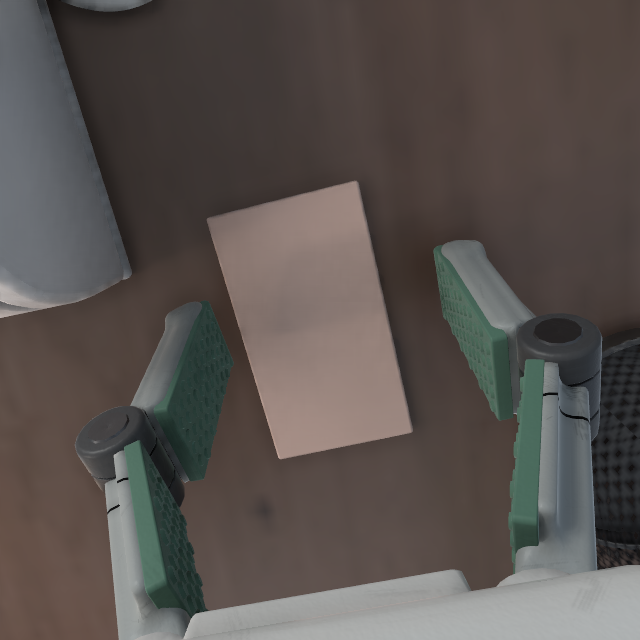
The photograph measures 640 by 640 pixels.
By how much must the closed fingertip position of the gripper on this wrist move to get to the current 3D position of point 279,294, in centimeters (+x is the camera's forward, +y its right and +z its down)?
(2.1, -1.6, -0.9)

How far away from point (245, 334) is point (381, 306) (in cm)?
4.7

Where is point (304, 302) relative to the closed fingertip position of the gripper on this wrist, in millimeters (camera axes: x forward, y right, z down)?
(22, -8, -7)

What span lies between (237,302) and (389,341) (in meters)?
0.053

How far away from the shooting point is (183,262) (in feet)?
0.593

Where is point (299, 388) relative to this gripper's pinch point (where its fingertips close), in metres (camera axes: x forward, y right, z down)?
(0.031, -0.010, 0.023)

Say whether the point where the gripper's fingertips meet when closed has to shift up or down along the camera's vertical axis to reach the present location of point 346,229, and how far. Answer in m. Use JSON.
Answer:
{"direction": "up", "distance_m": 0.030}

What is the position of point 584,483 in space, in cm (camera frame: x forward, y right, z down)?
(8.8, 4.3, 2.6)

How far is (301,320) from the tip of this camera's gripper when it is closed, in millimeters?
25

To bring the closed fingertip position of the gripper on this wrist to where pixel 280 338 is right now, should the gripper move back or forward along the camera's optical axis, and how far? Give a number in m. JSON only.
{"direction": "forward", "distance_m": 0.026}

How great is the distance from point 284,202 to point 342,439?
0.281ft

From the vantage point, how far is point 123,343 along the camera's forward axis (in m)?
0.190

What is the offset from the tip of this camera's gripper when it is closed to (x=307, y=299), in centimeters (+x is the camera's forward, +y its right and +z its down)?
(2.2, -0.7, -0.8)

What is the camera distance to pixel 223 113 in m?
0.167

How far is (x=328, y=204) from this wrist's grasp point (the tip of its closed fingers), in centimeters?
3.9

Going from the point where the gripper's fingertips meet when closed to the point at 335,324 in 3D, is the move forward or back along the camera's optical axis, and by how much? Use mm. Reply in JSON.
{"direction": "forward", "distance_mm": 24}

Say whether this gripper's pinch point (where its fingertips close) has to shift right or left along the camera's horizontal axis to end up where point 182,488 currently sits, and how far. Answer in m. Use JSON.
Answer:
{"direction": "left", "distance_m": 0.036}

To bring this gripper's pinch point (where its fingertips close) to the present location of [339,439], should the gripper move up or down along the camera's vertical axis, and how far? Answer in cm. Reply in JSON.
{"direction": "down", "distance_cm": 4.2}

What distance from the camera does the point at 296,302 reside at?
18.0cm

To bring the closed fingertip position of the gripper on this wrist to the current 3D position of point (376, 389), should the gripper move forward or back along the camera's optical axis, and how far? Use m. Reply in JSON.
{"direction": "forward", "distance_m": 0.030}
